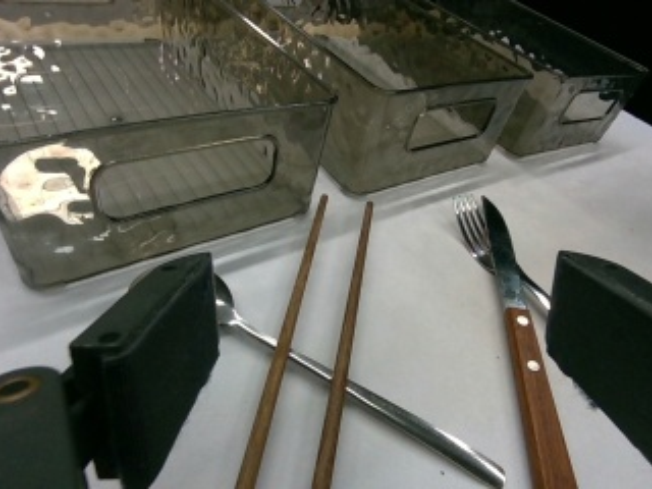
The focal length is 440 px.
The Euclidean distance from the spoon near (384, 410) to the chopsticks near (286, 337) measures 5.3 centimeters.
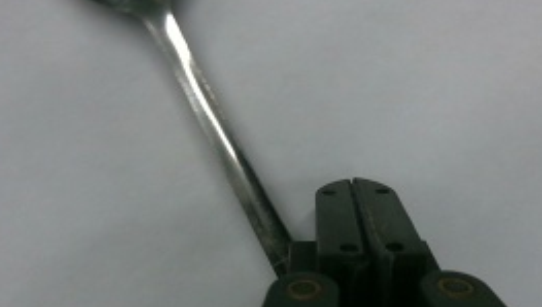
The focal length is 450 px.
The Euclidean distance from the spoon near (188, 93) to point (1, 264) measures 6.0 centimeters.
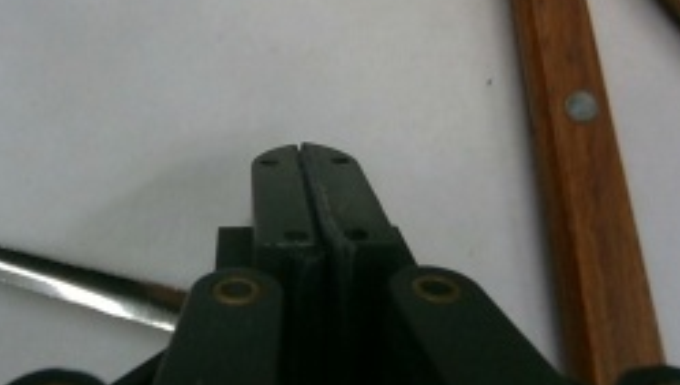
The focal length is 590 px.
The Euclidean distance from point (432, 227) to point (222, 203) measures 4.3 centimeters.
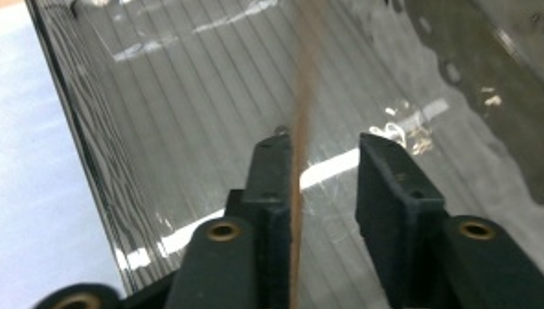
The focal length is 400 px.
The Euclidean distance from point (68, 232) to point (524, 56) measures 22.3 centimeters.
